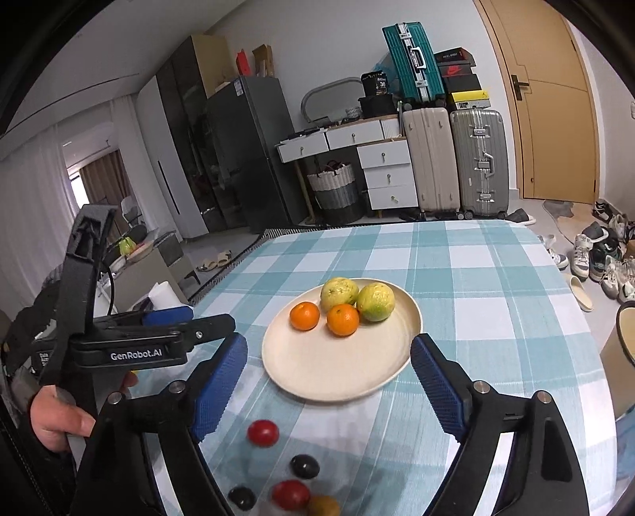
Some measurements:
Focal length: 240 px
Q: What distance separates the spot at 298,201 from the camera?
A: Estimated at 207.1 centimeters.
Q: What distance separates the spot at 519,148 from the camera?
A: Estimated at 130.1 centimeters.
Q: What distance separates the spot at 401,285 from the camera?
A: Estimated at 36.1 centimeters.
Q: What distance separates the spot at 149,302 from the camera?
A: Estimated at 77.9 centimeters.
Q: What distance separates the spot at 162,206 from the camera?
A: Estimated at 268.5 centimeters.
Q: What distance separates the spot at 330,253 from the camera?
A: Estimated at 51.2 centimeters.
